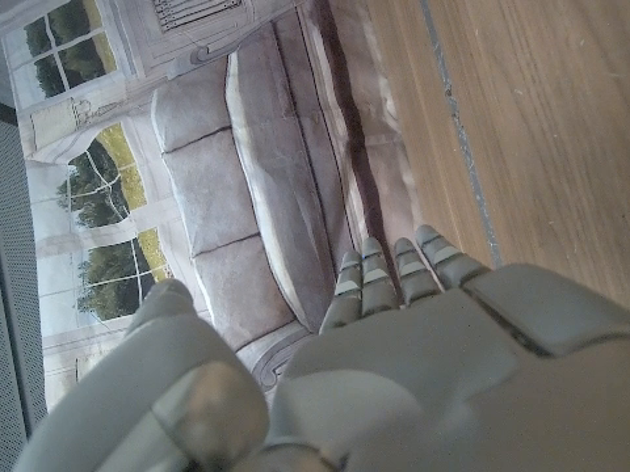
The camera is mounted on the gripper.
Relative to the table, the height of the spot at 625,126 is 0 mm.
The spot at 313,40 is 122 mm above the table.
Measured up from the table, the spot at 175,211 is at 454 mm.
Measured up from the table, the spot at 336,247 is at 174 mm.
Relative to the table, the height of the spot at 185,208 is 432 mm.
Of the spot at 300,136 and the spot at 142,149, the spot at 142,149 is higher.
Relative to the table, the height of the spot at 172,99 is 404 mm.
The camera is 122 mm above the table.
